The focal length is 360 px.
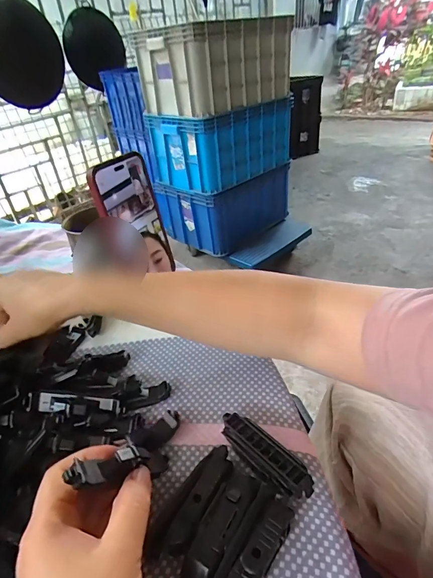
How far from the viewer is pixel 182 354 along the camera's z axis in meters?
0.365

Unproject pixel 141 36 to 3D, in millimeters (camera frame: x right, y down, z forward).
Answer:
(-301, -1017, 1467)

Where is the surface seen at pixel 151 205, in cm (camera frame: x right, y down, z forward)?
(-7.8, -10.1, 43.7)

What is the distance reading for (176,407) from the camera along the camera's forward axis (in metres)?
0.312

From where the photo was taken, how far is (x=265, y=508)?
0.224 m

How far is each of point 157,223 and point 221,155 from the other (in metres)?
1.235

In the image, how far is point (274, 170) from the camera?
187.6cm

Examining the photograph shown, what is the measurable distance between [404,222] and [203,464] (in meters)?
2.449

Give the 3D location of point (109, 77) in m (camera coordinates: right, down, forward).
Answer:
(-0.664, -1.311, 2.253)

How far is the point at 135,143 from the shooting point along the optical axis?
2.355 meters

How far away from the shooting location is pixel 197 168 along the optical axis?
5.216 feet

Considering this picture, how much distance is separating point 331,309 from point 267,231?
173.6 cm

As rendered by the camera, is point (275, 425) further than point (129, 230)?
No

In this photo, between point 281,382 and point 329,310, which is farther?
point 281,382

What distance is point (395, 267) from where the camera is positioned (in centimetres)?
193.3

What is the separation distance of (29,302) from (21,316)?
0.015 m

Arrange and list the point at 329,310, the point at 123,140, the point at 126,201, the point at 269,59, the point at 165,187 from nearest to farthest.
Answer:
1. the point at 329,310
2. the point at 126,201
3. the point at 269,59
4. the point at 165,187
5. the point at 123,140

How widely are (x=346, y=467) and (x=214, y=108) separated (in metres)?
1.455

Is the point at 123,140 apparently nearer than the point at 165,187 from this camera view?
No

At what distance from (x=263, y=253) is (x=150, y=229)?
1.542 meters

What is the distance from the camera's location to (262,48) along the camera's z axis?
1598 mm

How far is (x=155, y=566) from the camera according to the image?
22.1 centimetres

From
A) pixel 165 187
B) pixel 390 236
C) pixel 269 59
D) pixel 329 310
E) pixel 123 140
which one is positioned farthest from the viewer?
pixel 123 140
